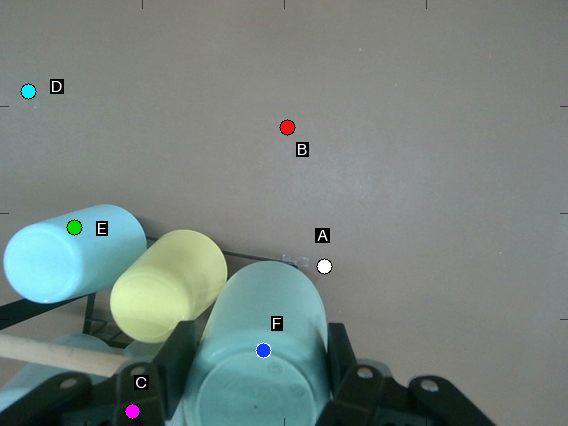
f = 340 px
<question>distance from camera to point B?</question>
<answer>15.5 inches</answer>
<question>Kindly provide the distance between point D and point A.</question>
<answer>15.6 inches</answer>
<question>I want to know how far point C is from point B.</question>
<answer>13.5 inches</answer>
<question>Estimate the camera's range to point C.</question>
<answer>3.5 inches</answer>
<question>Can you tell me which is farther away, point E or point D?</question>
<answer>point D</answer>
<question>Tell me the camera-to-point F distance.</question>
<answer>4.8 inches</answer>
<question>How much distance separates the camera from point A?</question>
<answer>15.6 inches</answer>
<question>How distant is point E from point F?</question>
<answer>7.9 inches</answer>
